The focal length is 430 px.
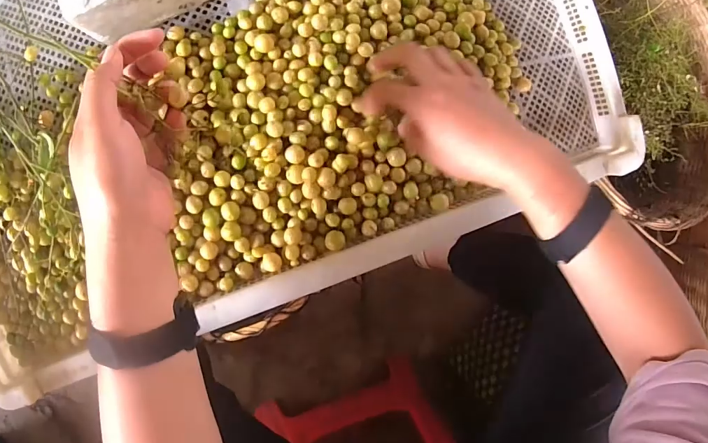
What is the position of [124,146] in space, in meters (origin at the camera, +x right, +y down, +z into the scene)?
(-0.123, -0.042, 0.207)

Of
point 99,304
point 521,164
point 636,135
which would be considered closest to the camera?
point 99,304

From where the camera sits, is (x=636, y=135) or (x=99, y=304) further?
(x=636, y=135)

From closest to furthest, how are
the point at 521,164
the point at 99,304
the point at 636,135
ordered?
the point at 99,304, the point at 521,164, the point at 636,135

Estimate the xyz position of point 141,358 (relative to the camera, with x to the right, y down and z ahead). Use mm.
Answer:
(-130, 82, 230)

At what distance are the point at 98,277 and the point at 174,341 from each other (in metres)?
0.065

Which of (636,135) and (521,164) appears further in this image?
(636,135)

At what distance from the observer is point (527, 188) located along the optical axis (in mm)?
299

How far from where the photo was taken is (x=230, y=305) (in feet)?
1.222

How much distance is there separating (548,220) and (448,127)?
0.102 metres

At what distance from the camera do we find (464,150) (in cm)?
31.7

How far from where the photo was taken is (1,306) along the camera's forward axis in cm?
34.8

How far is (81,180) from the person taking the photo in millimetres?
203

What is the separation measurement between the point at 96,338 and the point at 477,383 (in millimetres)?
830

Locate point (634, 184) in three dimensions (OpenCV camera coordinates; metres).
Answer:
(0.541, -0.081, 0.701)

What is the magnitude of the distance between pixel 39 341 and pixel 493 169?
471 millimetres

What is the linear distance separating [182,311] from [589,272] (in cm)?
29.6

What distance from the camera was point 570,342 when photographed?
54.0 cm

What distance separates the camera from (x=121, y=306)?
8.45 inches

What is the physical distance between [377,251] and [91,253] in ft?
0.846

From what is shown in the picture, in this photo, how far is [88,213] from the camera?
20.8 centimetres

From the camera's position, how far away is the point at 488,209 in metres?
0.420
